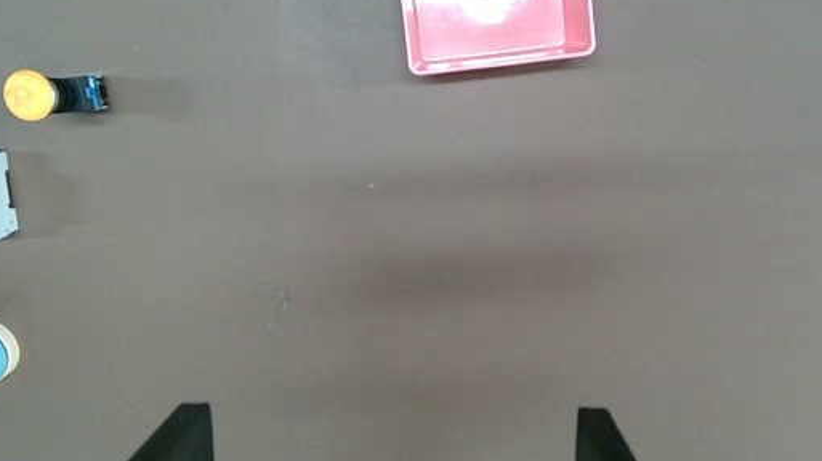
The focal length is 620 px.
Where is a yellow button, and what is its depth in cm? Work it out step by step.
Pixel: (29, 95)
Edges: (10, 76), (48, 114)
Apparent size = √((48 − 10)² + (114 − 76)²) = 54 px
Actual size ≈ 4.0 cm
Distance = focal length × actual size / apparent size = 620 × 4.0 / 54 = 45.9 cm
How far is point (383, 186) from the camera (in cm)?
56.6
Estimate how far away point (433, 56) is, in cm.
54.2
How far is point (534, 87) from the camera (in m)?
0.55
